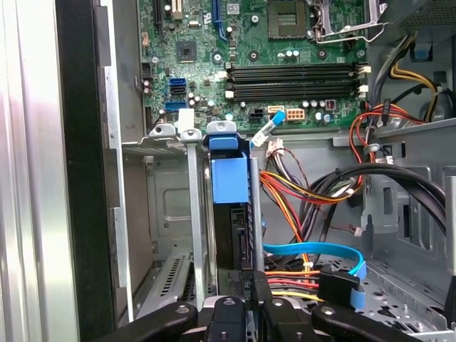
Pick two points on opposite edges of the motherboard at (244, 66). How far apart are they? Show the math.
Physical span ≈ 22.8 cm
Opposite edges: (142, 66), (359, 66)
Span in the image = 359 - 142 = 217 px
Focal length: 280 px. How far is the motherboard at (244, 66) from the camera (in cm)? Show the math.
Distance = focal length * physical span / span in the image = 280 * 22.8 / 217 = 29.4 cm
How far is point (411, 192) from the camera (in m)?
0.222
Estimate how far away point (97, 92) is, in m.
0.145
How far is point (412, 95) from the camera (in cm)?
32.1
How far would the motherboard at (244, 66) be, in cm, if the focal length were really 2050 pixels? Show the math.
Distance = focal length * physical span / span in the image = 2050 * 22.8 / 217 = 215.4 cm
